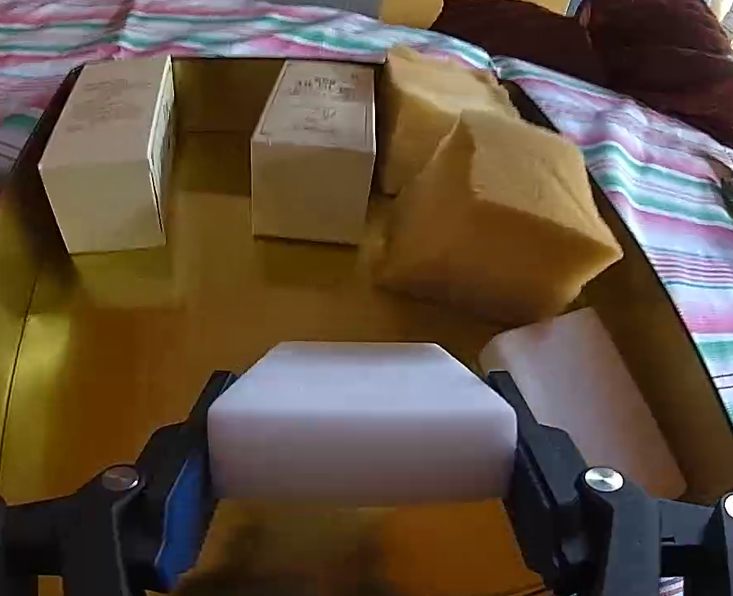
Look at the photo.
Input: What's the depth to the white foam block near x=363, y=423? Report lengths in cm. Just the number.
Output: 9.7
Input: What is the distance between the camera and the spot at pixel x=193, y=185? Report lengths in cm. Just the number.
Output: 24.9
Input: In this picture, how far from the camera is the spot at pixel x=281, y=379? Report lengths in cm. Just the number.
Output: 11.5
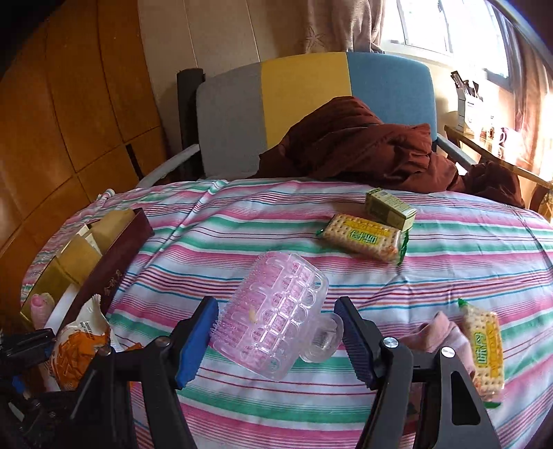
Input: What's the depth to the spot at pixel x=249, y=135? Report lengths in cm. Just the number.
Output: 87.2
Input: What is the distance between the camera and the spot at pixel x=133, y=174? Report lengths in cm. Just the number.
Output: 107.8
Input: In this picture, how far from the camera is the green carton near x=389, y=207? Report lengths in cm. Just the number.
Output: 24.1
